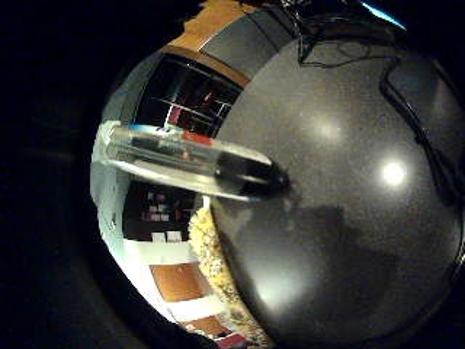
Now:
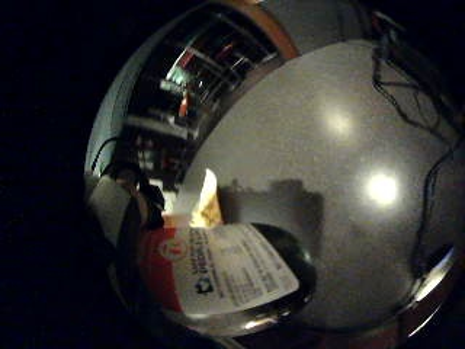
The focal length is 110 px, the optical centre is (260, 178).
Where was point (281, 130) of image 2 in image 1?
[242, 144]
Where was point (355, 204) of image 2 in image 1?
[304, 165]
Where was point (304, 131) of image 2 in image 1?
[254, 137]
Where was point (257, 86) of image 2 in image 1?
[227, 122]
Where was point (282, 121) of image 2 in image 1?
[242, 138]
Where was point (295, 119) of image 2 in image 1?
[249, 133]
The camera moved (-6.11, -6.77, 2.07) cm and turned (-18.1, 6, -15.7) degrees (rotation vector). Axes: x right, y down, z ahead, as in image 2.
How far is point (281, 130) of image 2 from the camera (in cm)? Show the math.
Same point in image 1: (242, 144)
Lens distortion: small
Corrected for the turn = (242, 144) rotated by (18.1, -6, 15.7) degrees = (243, 93)
Disparity in x = 243 - 281 = -38 px
Pixels from centre = 243 - 260 = -17 px
Depth = (focal length * move right - pixels from centre * move ahead) / disparity = (110 * (-6.11) - (-17) * 2.07) / (-38) = (-672.1 - (-35.19)) / (-38) = -636.91 / (-38) = 16.8 cm
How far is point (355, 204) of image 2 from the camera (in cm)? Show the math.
Same point in image 1: (304, 165)
Lens distortion: too large to triangulate
Estimated depth ~ 9.5 cm
